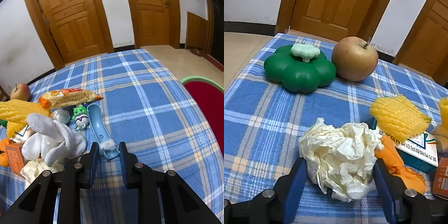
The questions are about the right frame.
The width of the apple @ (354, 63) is 6.6 centimetres.
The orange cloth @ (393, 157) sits 12.7 centimetres from the camera.
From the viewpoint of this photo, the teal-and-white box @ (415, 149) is 16.6 centimetres away.
